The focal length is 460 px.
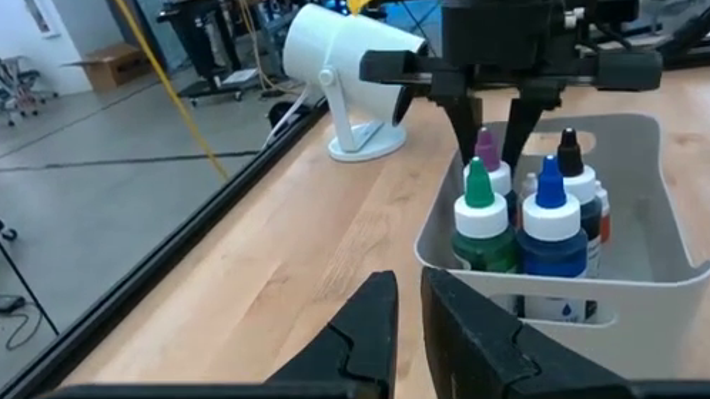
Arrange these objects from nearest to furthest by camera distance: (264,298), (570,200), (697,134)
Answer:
(570,200)
(264,298)
(697,134)

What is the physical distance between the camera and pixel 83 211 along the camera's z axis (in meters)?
2.598

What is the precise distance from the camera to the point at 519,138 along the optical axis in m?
0.292

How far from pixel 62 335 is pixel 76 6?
223.48 inches

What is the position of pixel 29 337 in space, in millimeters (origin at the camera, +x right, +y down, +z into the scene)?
(-1207, 510, 1710)

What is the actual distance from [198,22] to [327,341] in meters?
3.995

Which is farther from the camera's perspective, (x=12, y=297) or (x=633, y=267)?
(x=12, y=297)

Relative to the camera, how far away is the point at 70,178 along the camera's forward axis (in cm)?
313.3

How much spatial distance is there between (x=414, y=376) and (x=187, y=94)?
406.1 centimetres

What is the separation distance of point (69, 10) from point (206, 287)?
5624 mm

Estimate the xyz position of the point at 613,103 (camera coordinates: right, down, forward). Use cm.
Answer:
(31.5, -11.7, 55.4)

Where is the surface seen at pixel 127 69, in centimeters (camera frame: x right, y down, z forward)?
(-250.8, -143.9, 509.7)

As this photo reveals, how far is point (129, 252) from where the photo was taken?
6.822 ft

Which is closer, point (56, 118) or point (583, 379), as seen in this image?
point (583, 379)

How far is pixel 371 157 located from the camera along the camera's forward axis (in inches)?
22.23

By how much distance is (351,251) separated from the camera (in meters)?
0.409

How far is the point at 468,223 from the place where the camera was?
0.780 feet

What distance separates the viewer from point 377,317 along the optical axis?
0.254 feet

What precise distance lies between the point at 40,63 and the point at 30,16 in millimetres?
480

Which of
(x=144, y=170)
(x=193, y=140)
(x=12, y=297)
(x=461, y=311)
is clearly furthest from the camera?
(x=193, y=140)

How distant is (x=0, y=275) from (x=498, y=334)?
8.958ft

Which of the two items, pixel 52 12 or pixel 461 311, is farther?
pixel 52 12

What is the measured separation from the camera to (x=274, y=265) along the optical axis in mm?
418
